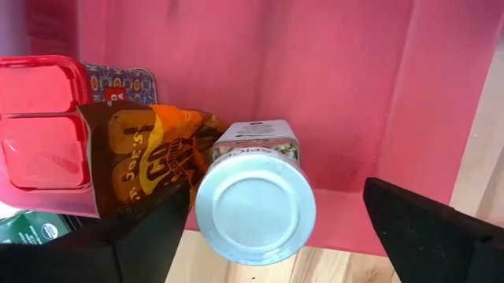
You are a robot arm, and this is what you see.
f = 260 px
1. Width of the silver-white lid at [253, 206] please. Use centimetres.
I'd estimate 4.2cm.
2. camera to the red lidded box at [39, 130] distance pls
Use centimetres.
I'd say 11.6cm.
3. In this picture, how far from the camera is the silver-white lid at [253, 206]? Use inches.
I'd estimate 3.5in.
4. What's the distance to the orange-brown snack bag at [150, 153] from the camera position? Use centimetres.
10.9cm from the camera.
